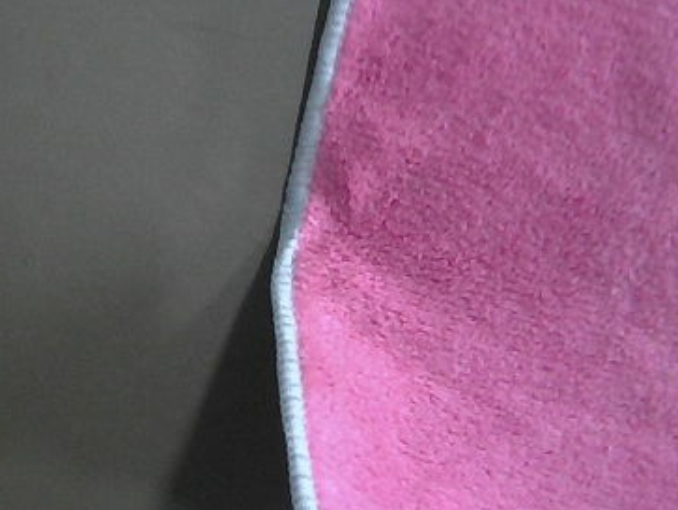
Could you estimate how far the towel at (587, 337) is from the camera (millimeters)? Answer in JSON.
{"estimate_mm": 252}
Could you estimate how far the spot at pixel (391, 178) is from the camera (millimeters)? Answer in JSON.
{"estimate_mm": 244}
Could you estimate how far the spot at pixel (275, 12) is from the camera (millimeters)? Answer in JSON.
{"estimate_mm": 245}
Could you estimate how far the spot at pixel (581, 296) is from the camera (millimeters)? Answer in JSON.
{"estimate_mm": 253}
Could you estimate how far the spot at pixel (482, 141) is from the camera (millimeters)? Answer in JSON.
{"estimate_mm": 251}
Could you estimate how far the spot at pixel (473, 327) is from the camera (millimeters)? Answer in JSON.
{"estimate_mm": 244}
